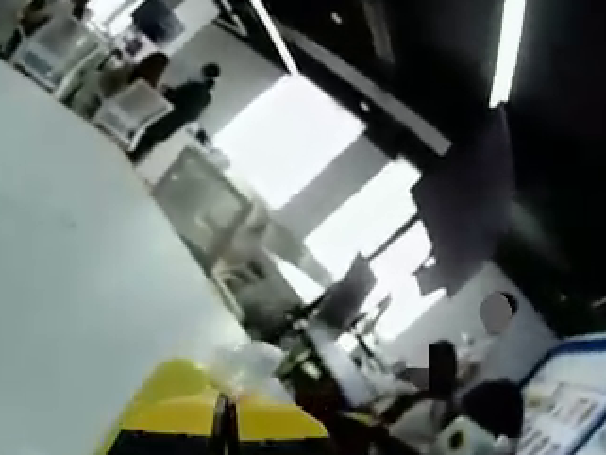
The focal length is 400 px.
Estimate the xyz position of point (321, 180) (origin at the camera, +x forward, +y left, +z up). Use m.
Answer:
(5.274, -0.256, 0.615)

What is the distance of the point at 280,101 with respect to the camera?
5.695m

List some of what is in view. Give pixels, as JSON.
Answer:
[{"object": "yellow block", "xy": [201, 403]}]

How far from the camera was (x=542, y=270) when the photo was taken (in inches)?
151.69

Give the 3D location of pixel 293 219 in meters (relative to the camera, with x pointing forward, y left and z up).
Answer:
(5.194, 0.121, 0.094)

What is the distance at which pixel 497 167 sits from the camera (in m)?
1.025

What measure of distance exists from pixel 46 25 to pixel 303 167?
151.36 inches

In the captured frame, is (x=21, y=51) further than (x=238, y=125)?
No

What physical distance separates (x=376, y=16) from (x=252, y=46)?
3.331 m

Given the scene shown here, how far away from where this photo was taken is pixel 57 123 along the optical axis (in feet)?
2.716

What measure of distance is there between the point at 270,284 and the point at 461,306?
291.7 cm

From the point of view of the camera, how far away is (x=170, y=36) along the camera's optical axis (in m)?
3.340

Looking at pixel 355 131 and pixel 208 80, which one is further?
pixel 355 131

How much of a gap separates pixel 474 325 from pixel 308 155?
10.088 ft

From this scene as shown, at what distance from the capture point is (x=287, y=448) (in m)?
0.079

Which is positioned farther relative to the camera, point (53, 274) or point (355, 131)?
point (355, 131)

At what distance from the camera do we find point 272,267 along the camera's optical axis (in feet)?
7.894

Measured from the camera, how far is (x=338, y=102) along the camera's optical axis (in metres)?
5.533
